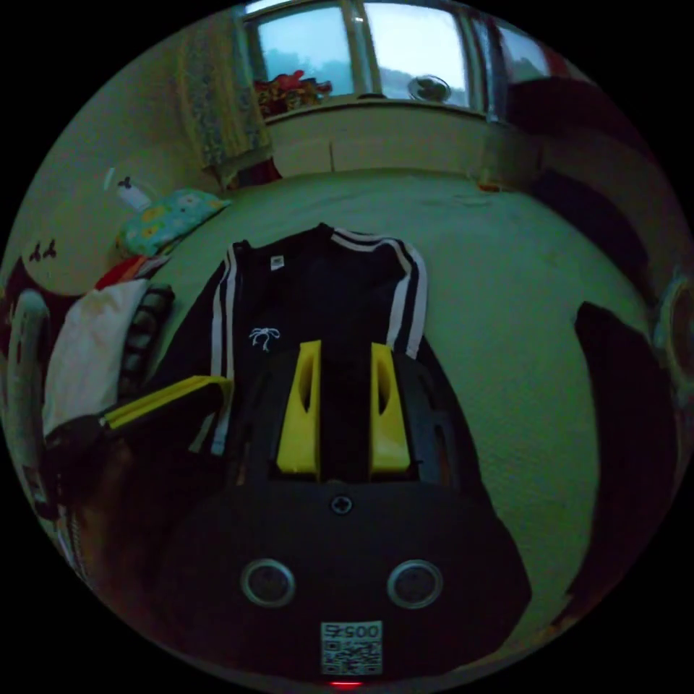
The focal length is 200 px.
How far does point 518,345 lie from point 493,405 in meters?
0.103

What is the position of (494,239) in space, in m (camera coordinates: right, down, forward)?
(0.366, -0.285, 0.389)

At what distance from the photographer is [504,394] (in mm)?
190

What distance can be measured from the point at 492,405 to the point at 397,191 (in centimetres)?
86.3

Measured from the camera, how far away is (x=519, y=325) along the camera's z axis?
0.776ft

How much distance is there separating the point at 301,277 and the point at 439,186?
921 millimetres

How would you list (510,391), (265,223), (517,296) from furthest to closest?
(265,223) > (517,296) > (510,391)

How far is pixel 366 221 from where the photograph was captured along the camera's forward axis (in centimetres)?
47.8

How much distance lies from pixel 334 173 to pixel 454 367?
1.487 metres

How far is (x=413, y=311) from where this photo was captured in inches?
9.89

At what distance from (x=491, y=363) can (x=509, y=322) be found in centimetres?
9.0

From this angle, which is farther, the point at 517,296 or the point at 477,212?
the point at 477,212

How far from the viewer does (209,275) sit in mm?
428

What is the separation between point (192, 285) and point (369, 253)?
1.464ft

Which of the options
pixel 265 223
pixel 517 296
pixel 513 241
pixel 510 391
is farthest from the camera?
pixel 265 223

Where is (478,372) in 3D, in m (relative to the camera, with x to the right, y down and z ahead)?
(0.152, 0.022, 0.210)

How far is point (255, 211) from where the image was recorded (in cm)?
70.8

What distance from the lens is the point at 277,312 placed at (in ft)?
0.929

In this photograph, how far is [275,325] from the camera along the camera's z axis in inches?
10.65

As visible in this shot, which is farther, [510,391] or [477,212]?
[477,212]

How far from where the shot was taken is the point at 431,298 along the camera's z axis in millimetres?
281

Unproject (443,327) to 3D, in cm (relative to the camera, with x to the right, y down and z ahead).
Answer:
(12.5, -3.5, 25.2)

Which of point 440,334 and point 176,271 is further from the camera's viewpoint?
point 176,271
